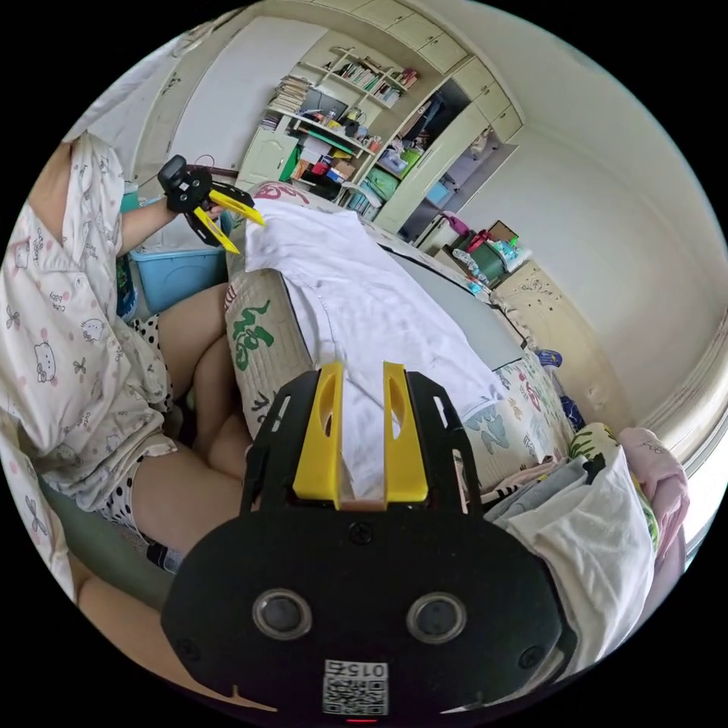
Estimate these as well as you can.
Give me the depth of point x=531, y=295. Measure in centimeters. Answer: Around 195.2 cm.
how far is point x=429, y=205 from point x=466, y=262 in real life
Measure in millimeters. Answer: Around 1505 mm.
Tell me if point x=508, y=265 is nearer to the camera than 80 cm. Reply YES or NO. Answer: NO.
